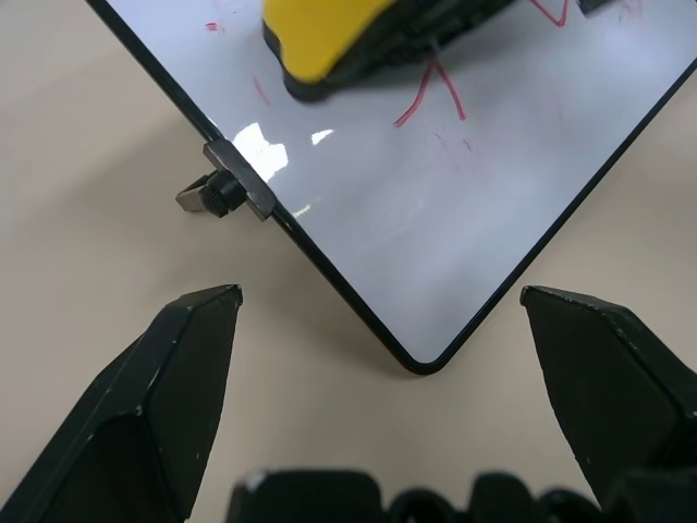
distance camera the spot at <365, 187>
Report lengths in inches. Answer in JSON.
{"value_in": 6.6}

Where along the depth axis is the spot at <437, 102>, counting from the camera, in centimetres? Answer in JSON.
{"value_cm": 18.1}

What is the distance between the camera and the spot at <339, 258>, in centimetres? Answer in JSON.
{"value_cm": 16.3}

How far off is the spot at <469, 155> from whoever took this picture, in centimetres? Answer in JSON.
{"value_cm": 18.6}

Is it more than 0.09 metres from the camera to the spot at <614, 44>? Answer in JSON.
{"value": true}

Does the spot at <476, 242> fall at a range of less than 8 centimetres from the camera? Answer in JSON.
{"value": false}

